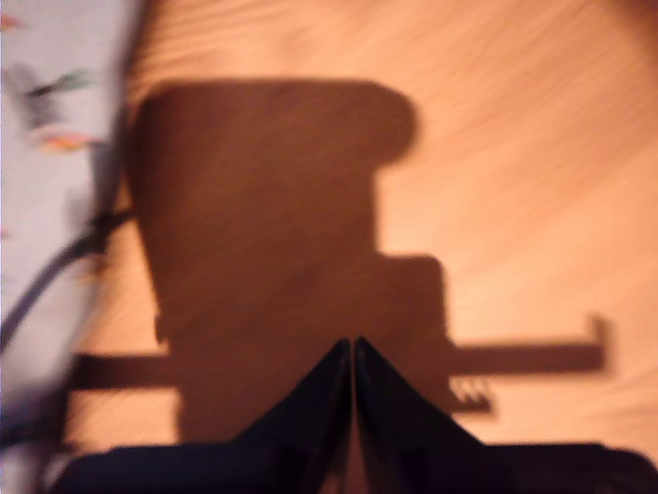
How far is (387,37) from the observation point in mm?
151

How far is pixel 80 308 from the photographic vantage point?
5.79 inches

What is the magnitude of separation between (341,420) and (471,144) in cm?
9.2

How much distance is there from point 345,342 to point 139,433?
0.075 metres

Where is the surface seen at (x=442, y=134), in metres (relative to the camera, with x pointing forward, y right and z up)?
(0.146, 0.033, 0.037)

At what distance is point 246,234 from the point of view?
15.0 cm

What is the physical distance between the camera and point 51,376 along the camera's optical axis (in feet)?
0.489

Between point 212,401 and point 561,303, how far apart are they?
113mm

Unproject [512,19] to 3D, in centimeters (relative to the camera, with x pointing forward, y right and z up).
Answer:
(14.8, 5.6, 7.4)

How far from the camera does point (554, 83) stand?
14.6 cm

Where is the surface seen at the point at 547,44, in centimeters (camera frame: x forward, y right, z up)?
(14.7, 6.7, 6.5)

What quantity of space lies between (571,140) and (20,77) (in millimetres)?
166

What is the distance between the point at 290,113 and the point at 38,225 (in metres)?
0.082

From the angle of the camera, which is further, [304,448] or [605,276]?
[605,276]

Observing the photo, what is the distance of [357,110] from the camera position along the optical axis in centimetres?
15.0

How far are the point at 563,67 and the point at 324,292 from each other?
10.3 centimetres

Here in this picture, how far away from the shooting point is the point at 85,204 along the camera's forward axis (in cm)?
13.4

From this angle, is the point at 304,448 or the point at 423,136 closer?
the point at 304,448

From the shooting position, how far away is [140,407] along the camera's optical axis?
0.487ft

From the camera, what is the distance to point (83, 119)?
0.132m
